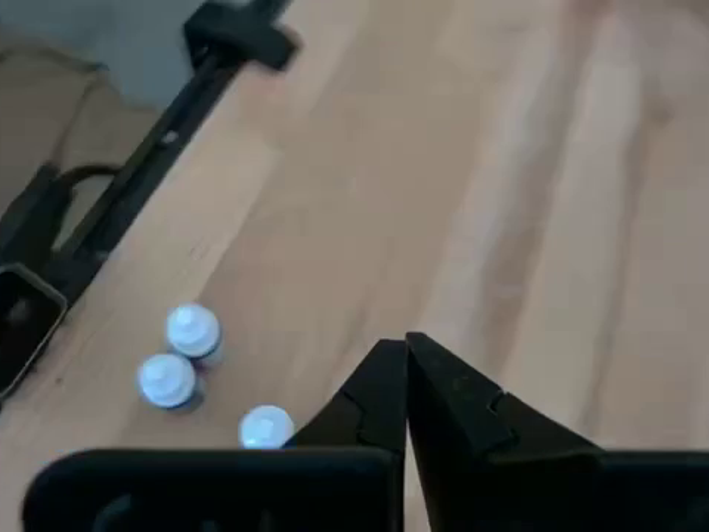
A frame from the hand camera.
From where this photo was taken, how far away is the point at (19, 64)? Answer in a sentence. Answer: The point at (19, 64) lies at roughly 46.9 cm from the camera.
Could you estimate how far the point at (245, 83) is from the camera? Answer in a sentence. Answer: Along the camera's viewing axis, the point at (245, 83) is 25.9 cm out.
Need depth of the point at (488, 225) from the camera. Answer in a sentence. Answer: From the viewpoint of this photo, the point at (488, 225) is 24.6 cm away.
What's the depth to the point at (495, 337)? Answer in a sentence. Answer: From the viewpoint of this photo, the point at (495, 337) is 22.3 cm away.
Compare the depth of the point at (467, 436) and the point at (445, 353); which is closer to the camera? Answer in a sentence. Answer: In the comparison between the point at (467, 436) and the point at (445, 353), the closer to the camera is the point at (467, 436).
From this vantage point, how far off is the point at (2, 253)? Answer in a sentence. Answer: From the look of it, the point at (2, 253) is 15.7 cm from the camera.
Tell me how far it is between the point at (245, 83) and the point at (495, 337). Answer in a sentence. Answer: Measured in 3D, the distance from the point at (245, 83) to the point at (495, 337) is 18.5 cm.
